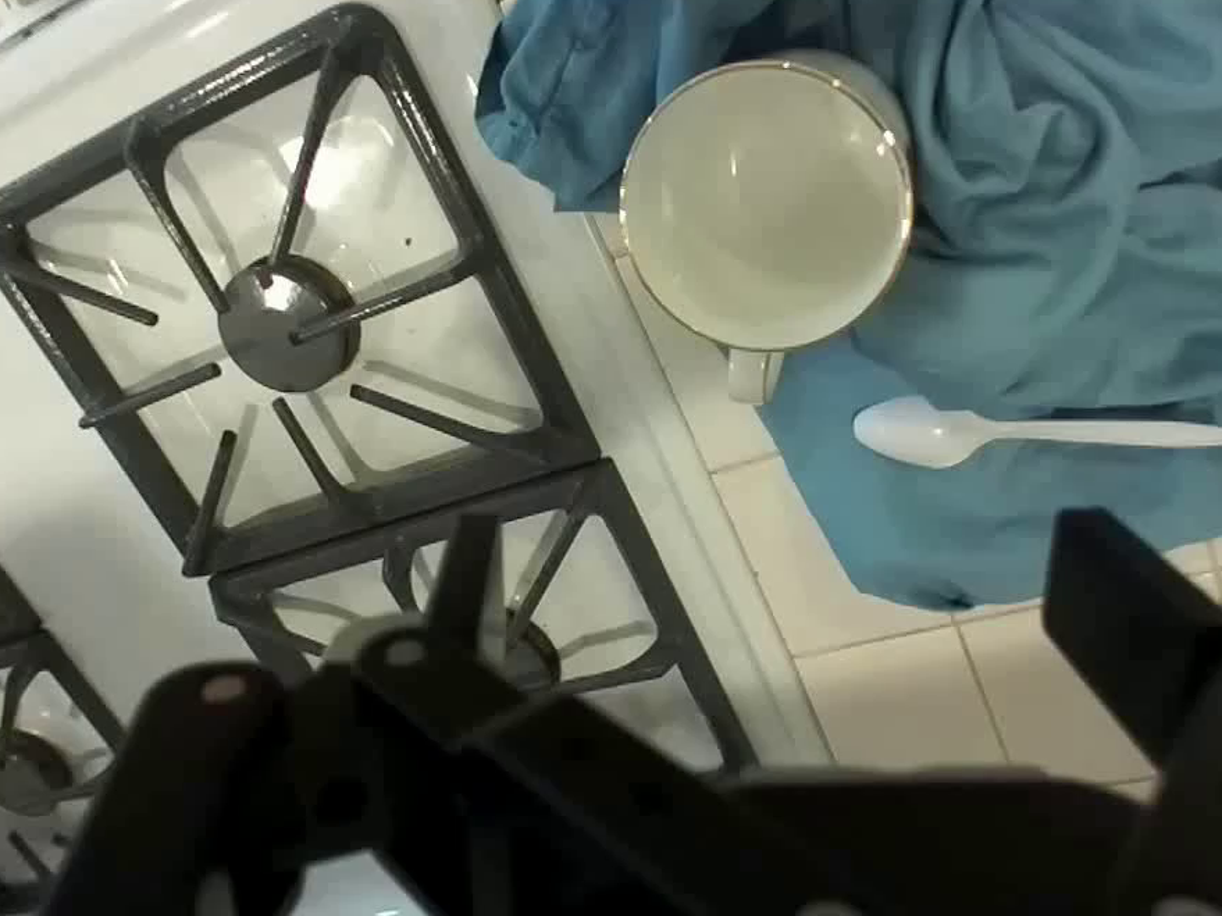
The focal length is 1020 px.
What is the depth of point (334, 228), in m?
0.49
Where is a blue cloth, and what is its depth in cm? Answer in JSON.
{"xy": [1105, 49], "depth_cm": 33.1}
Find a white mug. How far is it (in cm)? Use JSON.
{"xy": [766, 181], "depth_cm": 31.8}
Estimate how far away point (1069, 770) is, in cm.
51.6
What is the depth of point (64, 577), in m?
0.64
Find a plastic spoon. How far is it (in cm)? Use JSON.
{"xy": [921, 434], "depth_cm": 42.1}
